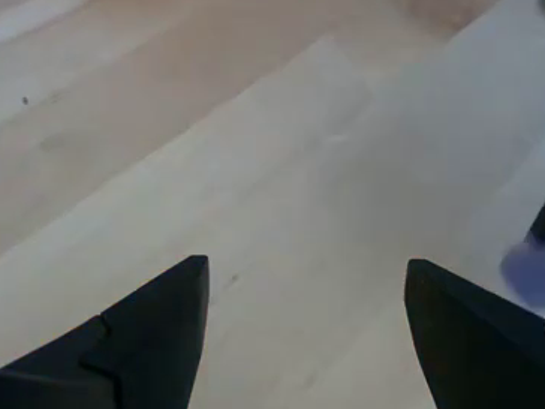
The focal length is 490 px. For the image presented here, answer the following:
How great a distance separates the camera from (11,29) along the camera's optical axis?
0.222 m

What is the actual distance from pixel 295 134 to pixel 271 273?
0.251 feet

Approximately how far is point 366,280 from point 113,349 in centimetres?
21.6

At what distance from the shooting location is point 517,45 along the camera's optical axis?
335 millimetres

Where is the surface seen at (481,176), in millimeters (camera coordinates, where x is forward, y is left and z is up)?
(306, -131, 18)

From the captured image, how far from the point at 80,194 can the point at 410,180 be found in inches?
7.19

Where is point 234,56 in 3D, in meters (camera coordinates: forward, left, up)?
(0.259, 0.021, 0.080)

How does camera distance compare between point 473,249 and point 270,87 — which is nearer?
point 270,87

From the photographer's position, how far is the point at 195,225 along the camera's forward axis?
0.238m

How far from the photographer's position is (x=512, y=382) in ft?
0.225

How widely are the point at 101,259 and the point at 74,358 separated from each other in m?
0.168

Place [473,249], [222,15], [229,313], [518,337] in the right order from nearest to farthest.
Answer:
[518,337] < [229,313] < [222,15] < [473,249]

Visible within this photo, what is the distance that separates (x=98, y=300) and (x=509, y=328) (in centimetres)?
18.6

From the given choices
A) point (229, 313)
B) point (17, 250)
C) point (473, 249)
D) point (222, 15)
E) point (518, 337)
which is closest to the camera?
point (518, 337)

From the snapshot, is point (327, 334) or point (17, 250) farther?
point (327, 334)

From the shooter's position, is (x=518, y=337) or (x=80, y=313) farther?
(x=80, y=313)

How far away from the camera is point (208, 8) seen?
25.8 centimetres

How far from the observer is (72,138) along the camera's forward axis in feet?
0.735

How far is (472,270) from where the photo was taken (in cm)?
29.2

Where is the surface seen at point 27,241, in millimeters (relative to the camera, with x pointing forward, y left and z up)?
(211, 108, -16)

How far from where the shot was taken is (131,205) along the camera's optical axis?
9.01 inches

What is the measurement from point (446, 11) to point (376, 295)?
0.193 meters

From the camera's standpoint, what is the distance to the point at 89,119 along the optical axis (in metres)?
0.228
